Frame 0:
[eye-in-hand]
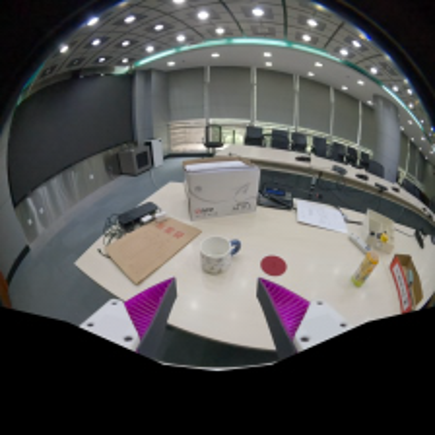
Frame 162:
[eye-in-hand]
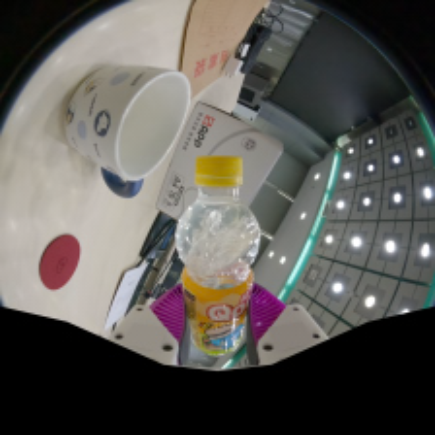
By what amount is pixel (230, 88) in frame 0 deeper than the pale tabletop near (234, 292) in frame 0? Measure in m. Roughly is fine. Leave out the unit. 3.6
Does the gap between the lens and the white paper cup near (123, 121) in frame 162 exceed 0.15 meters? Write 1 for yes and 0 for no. 0
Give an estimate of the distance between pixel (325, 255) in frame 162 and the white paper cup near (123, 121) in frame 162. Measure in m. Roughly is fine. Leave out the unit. 3.3
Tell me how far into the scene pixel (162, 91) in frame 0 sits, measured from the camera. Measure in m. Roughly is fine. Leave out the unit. 3.8
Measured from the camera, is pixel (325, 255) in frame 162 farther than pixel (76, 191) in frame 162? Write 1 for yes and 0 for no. 1
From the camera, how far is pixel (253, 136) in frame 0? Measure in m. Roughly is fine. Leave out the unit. 4.4
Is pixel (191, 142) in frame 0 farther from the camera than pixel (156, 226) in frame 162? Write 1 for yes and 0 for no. 1
